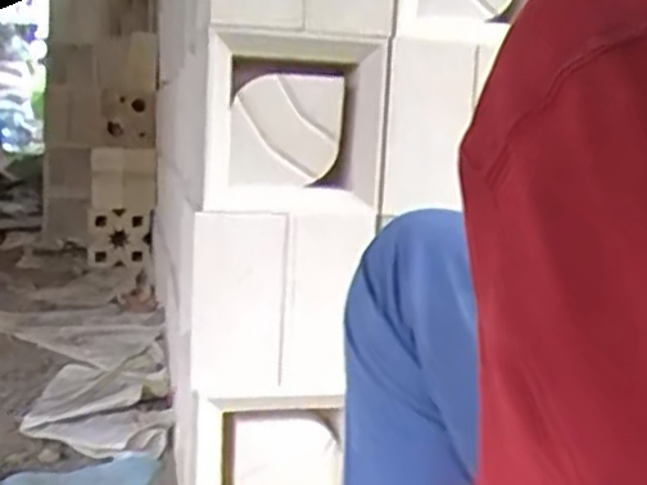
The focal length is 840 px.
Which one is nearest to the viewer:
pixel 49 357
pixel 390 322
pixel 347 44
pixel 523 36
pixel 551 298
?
pixel 551 298

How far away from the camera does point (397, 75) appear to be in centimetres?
100.7

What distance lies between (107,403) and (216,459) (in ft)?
1.791

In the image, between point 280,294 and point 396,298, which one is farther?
point 280,294

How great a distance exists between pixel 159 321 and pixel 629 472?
2.021 meters

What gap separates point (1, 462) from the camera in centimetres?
128.7

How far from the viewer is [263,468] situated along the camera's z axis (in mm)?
1026

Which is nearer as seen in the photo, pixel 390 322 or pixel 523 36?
pixel 523 36

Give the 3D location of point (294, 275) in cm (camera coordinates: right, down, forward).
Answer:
(-3.5, 3.9, 101.1)

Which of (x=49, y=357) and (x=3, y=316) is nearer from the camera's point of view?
(x=49, y=357)

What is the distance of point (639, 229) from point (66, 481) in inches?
44.39

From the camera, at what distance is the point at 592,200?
21.8 centimetres

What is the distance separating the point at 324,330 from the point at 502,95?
0.819 m

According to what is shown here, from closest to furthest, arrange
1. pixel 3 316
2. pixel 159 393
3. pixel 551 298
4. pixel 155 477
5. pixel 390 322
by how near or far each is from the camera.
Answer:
pixel 551 298 → pixel 390 322 → pixel 155 477 → pixel 159 393 → pixel 3 316

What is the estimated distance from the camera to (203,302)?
96.8 centimetres

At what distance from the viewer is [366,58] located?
1007 millimetres

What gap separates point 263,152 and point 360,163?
0.122 m

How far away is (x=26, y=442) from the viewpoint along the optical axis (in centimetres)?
133.9

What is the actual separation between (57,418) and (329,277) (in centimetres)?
63.9

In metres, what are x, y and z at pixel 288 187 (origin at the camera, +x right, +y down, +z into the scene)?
(-0.043, -0.067, 1.026)

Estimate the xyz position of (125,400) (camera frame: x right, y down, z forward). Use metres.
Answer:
(-0.354, 0.283, 1.505)

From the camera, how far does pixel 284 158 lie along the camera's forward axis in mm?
1060

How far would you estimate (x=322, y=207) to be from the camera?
1.019 meters
